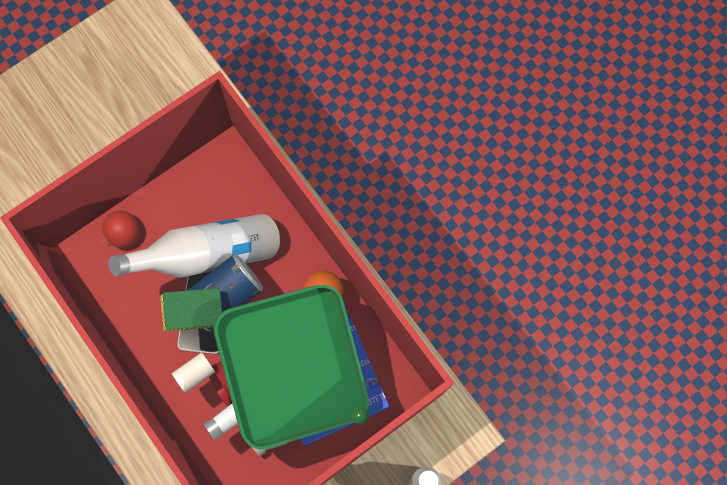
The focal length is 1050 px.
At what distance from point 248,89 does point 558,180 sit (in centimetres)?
86.5

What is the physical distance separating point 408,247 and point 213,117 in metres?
1.077

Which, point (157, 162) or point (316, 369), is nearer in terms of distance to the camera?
point (316, 369)

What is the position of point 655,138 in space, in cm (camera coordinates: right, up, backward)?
(78.3, 27.9, -280.9)

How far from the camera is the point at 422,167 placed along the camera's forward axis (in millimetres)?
2781

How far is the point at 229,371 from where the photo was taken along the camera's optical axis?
1.575m

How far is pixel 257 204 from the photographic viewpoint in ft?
5.916

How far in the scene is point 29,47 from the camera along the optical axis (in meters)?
2.842

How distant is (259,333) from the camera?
5.206 feet

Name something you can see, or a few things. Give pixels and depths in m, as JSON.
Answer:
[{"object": "bottle", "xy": [203, 247], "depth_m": 1.617}, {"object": "sponge", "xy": [190, 309], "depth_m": 1.569}]

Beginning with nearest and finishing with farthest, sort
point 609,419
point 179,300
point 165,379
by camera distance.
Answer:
1. point 179,300
2. point 165,379
3. point 609,419

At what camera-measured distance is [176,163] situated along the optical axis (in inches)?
71.40

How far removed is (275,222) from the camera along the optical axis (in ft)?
5.894

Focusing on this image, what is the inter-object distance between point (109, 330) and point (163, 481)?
0.875ft

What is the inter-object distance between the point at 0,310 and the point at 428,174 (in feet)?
3.748

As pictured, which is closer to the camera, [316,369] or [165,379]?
[316,369]

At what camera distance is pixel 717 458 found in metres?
2.620

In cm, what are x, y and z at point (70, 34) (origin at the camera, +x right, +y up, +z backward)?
(-52.4, 37.2, -187.3)
